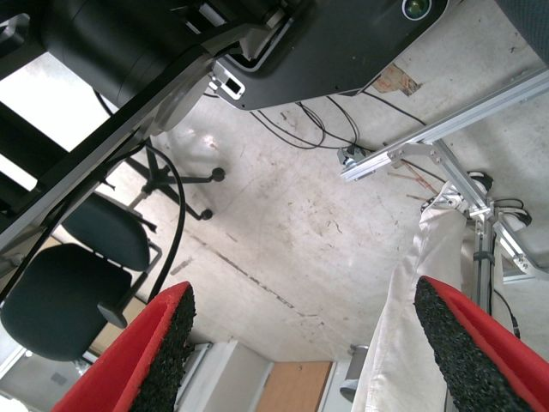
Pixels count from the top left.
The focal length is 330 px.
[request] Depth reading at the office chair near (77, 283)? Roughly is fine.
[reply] 1.5 metres.
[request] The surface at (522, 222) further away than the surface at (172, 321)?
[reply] Yes.
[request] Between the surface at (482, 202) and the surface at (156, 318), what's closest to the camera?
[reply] The surface at (156, 318).
